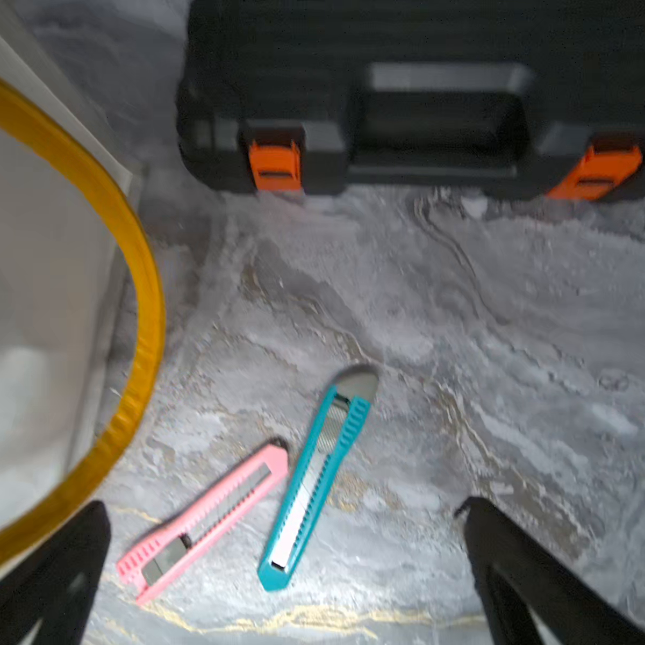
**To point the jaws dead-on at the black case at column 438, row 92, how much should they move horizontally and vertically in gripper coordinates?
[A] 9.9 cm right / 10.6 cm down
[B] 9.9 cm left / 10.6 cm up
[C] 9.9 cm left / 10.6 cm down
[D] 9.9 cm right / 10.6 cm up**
D

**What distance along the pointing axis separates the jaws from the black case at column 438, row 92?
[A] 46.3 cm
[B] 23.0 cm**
B

